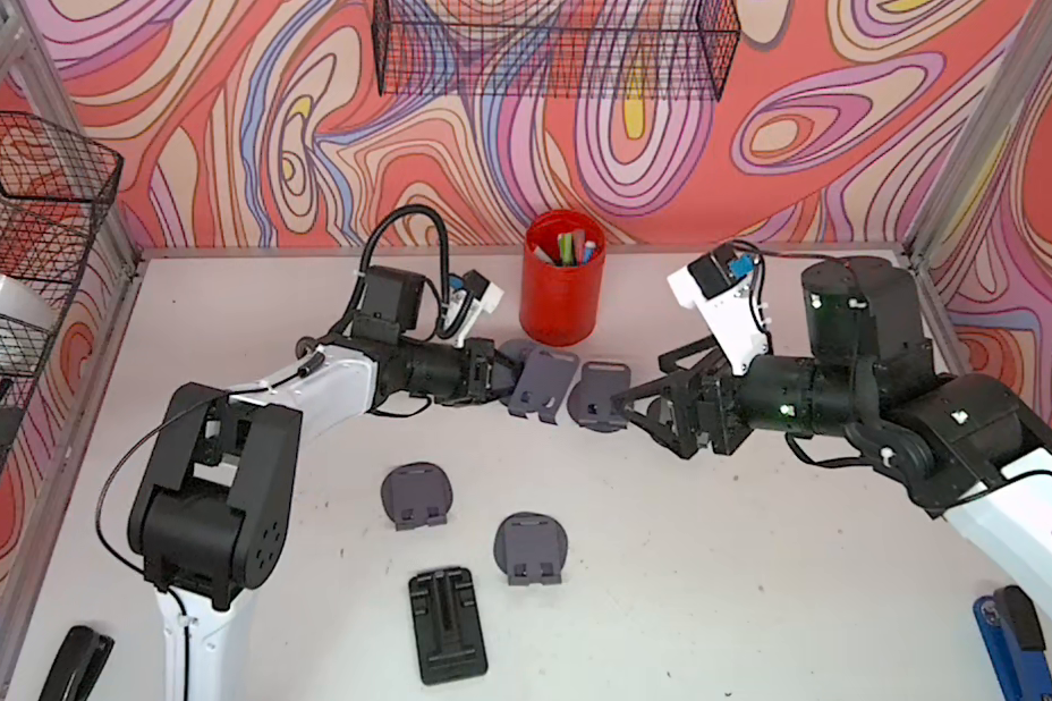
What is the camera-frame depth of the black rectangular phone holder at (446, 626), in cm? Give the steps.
Actual size: about 11.5 cm
Opposite edges: (440, 568), (453, 684)
Apparent size = sqrt((453 - 440)^2 + (684 - 568)^2) = 117 px
Focal length: about 830 px
Depth = focal length * actual size / apparent size = 830 * 11.5 / 117 = 81.6 cm
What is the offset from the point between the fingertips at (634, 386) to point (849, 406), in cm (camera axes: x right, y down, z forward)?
12.3, 0.5, -13.7
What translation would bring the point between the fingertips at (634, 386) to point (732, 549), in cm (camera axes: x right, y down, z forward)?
15.3, 20.0, 23.5
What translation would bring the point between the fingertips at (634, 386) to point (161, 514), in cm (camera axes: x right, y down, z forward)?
-34.5, 7.7, -14.2
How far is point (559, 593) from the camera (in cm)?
90.3
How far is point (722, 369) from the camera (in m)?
0.615
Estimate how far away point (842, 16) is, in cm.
99.6
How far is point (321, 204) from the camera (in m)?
1.207
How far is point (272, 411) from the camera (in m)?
0.577
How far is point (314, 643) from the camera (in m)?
0.871
